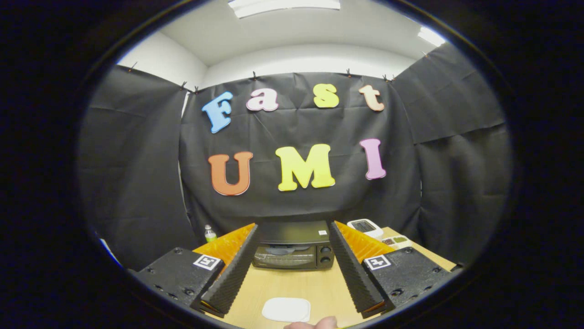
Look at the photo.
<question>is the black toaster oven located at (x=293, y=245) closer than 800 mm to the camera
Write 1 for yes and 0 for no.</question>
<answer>1</answer>
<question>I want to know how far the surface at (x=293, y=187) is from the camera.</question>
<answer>around 880 mm</answer>
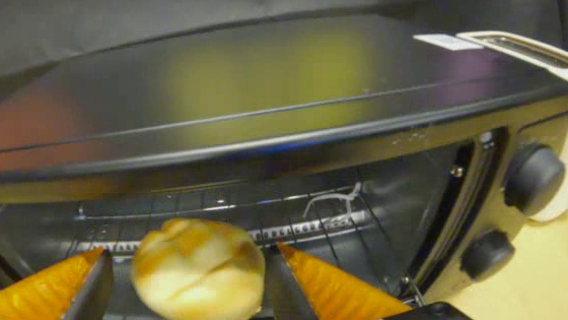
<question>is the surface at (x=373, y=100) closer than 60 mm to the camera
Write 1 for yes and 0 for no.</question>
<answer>0</answer>
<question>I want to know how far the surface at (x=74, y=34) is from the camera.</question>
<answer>around 353 mm</answer>
